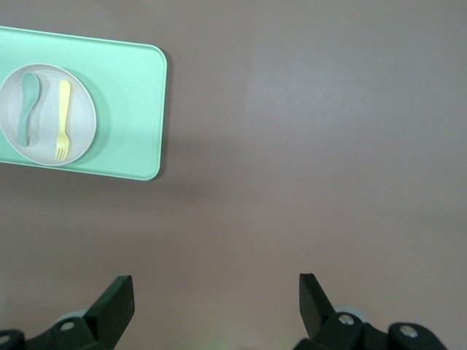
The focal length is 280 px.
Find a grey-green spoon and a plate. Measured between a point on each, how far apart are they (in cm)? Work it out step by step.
Grey-green spoon: pixel (31, 87), depth ≈ 54.5 cm
Plate: pixel (42, 123), depth ≈ 57.2 cm
Gap across the image ≈ 6.6 cm
Depth gap = 57.2 - 54.5 = 2.7 cm
Straight-line distance = √(gap across the image² + depth gap²) = √(6.6² + 2.7²) = 7.1 cm
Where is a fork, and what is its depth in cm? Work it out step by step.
Pixel: (66, 87)
Edges: (62, 160), (66, 80)
Size in pixels = √((66 - 62)² + (160 - 80)²) = 80 px
Real size ≈ 16.1 cm
Depth = focal length · real size / size in pixels = 280 · 16.1 / 80 = 56.4 cm
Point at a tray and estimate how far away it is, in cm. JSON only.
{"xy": [122, 74], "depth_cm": 55.1}
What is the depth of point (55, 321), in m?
0.678
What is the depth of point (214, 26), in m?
0.527
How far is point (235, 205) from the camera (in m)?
0.598
